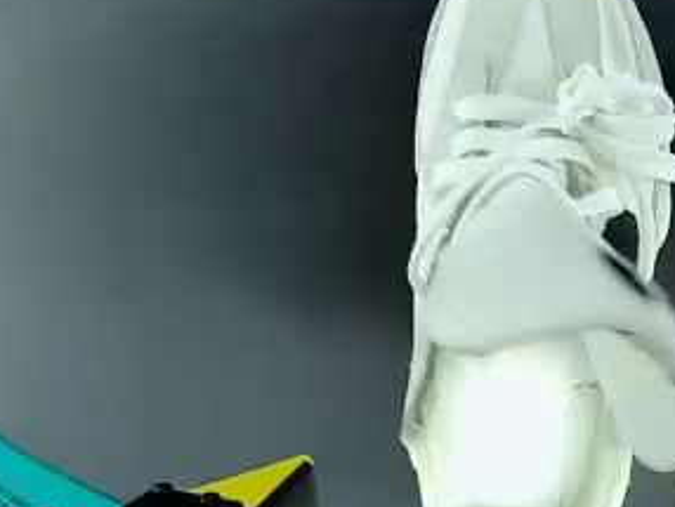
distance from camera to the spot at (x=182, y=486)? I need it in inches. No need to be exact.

13 in

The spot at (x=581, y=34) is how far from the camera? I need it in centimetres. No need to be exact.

14 cm

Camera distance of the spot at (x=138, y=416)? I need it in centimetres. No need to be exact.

34 cm

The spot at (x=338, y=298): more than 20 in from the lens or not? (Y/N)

N

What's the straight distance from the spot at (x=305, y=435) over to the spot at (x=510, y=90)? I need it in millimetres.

221 mm

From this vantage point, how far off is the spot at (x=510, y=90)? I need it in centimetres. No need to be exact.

14 cm

